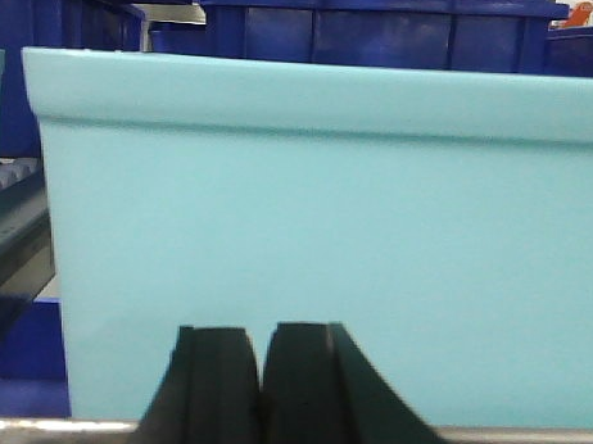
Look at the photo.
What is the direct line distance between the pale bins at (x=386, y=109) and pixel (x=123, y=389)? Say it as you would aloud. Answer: Thirteen centimetres
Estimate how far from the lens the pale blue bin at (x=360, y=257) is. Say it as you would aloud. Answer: Twenty centimetres
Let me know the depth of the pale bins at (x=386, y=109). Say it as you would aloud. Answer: Eighteen centimetres
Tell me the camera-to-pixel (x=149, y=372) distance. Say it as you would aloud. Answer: Twenty-two centimetres
